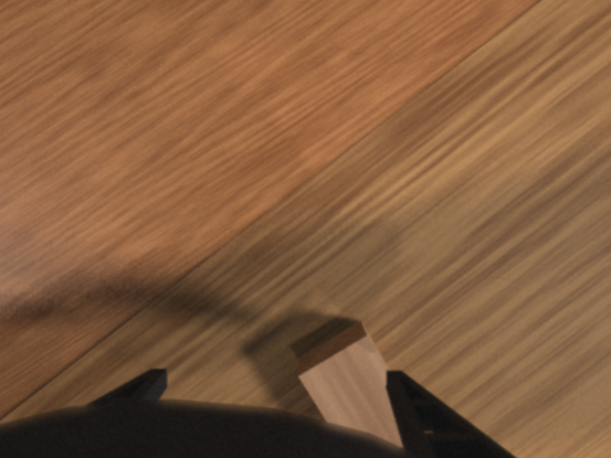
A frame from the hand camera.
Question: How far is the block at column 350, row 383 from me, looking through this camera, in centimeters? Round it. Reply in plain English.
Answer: The distance between the lens and the block at column 350, row 383 is 15 cm.

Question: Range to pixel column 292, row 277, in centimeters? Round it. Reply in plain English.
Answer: Seen from the camera, pixel column 292, row 277 lies at a depth of 17 cm.

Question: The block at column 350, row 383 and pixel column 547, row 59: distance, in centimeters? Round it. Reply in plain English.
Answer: The block at column 350, row 383 and pixel column 547, row 59 are 13 cm apart.

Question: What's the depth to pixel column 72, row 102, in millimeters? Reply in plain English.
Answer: Pixel column 72, row 102 appears at a camera distance of 162 mm.

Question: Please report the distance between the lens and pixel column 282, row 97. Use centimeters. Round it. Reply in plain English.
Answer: The range from the camera to pixel column 282, row 97 is 16 cm.

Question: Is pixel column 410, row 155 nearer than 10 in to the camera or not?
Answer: yes

